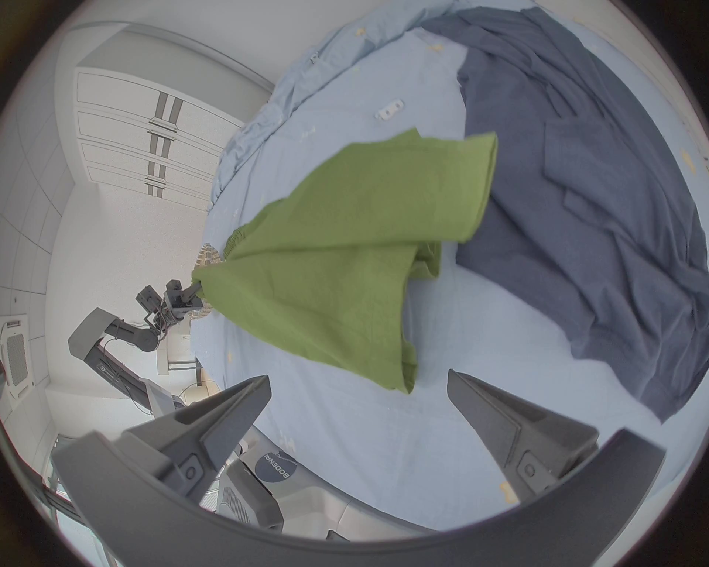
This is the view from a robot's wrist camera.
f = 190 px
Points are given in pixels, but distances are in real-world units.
the point at (340, 222) → the point at (448, 266) length: 102 mm
deeper of the point at (201, 193) and the point at (380, 350): the point at (201, 193)
Distance (the point at (514, 364), the point at (417, 300)): 100 mm
depth to the point at (417, 300): 174 mm
the point at (339, 112) farther than the point at (448, 266) by: 149 mm
